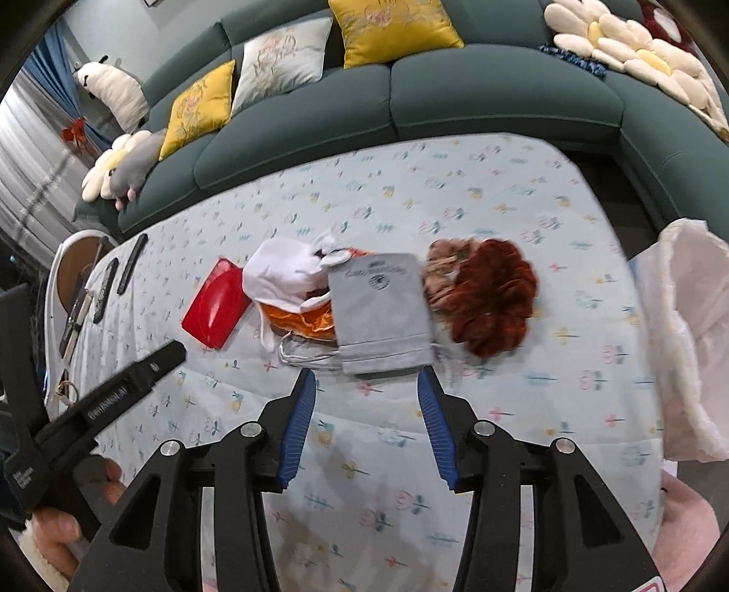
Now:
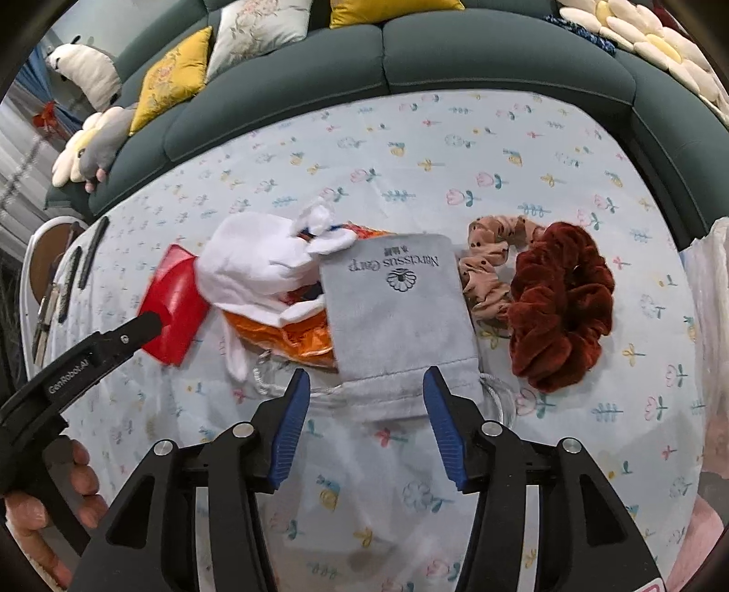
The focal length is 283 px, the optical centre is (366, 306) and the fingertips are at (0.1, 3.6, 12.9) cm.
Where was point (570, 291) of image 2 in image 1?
[500, 287]
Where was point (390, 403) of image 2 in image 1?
[369, 361]
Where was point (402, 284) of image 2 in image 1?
[379, 285]
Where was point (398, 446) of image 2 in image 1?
[377, 394]
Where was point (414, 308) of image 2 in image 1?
[386, 300]
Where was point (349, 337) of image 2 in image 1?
[344, 319]
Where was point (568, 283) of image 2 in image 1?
[498, 281]
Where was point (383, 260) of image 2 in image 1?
[368, 270]
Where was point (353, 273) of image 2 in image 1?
[348, 278]
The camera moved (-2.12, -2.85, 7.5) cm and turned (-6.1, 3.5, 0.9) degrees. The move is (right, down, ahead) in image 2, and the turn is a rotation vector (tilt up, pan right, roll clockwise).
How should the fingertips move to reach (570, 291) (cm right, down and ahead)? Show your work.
Match in image 1: (500, 287)
Lens distortion: too large to triangulate
Estimated depth ≈ 11.3 cm
Right of the camera ≈ 10.1 cm
Down from the camera ≈ -0.7 cm
From the fingertips = (right, down, depth) − fingertips = (10.1, -0.7, 11.3) − (0.1, 3.6, 12.9) = (10.0, -4.3, -1.6) cm
If I closed now, would that point be between the fingertips? no
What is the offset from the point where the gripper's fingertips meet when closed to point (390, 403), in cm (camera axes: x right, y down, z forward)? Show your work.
Match in image 1: (369, 361)
Lens distortion: small
Corrected for the turn = (369, 361) rotated by (6.1, -3.5, -0.9) degrees = (352, 330)
Parallax in y = 330 − 403 = -73 px
Pixels from centre = 330 − 306 = 24 px
Depth = (focal length × move down − pixels from centre × move ahead) ÷ parallax = (283 × (-2.85) − 24 × 7.5) ÷ (-73) = (-806.55 − 180) ÷ (-73) = -986.55 ÷ (-73) = 13.5 cm
Right of the camera ≈ 1.2 cm
Down from the camera ≈ 4.8 cm
From the fingertips = (right, down, depth) − fingertips = (1.2, 4.8, 13.5) − (0.1, 3.6, 12.9) = (1.1, 1.2, 0.6) cm
If I closed now, would that point be between the fingertips? maybe
